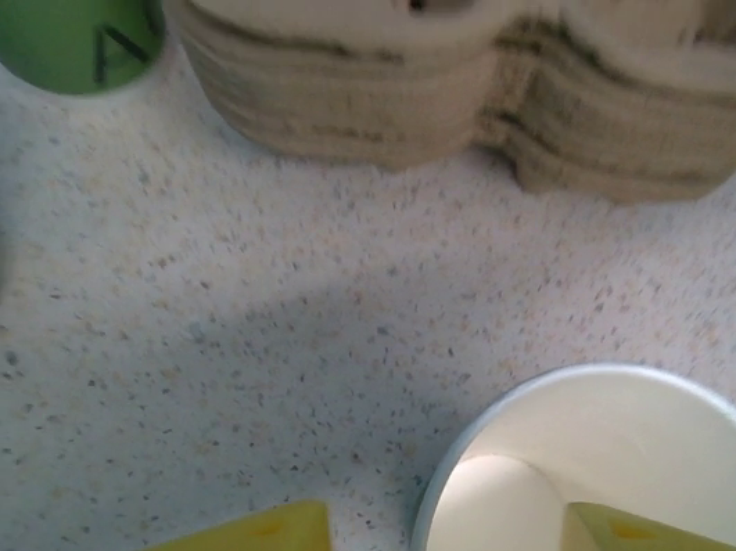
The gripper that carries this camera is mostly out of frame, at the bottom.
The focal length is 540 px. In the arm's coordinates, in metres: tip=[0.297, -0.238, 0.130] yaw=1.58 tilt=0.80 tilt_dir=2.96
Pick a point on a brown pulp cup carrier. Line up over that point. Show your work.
Brown pulp cup carrier: at (627, 100)
Spot straight below the gripper: (432, 526)
Gap right in the picture ≈ 0.058 m
Gap up in the picture ≈ 0.118 m
Picture right, in the arm's axes = (cos(yaw), sin(yaw)) = (cos(1.58), sin(1.58)) = (-0.009, 1.000)
Picture up, in the arm's axes = (-sin(yaw), cos(yaw)) = (-1.000, -0.009)
Move = gap right · picture right + gap up · picture up = 0.058 · (-0.009, 1.000) + 0.118 · (-1.000, -0.009) = (-0.119, 0.057) m
Target = tip + move = (0.297, -0.238) + (-0.119, 0.057) = (0.178, -0.181) m
Distance to move = √((-0.119)² + 0.057²) = 0.132 m
Lined up before the move (within 0.02 m)? 0.132 ≥ 0.02, so no
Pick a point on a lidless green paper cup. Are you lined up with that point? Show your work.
Lidless green paper cup: at (67, 47)
Spot straight below the gripper: (432, 526)
Gap right in the picture ≈ -0.123 m
Gap up in the picture ≈ 0.155 m
Picture right, in the arm's axes = (cos(yaw), sin(yaw)) = (cos(1.58), sin(1.58)) = (-0.009, 1.000)
Picture up, in the arm's axes = (-sin(yaw), cos(yaw)) = (-1.000, -0.009)
Move = gap right · picture right + gap up · picture up = -0.123 · (-0.009, 1.000) + 0.155 · (-1.000, -0.009) = (-0.154, -0.124) m
Target = tip + move = (0.297, -0.238) + (-0.154, -0.124) = (0.143, -0.362) m
Distance to move = √((-0.154)² + (-0.124)²) = 0.198 m
Lined up (within 0.02 m)? 0.198 ≥ 0.02, so no
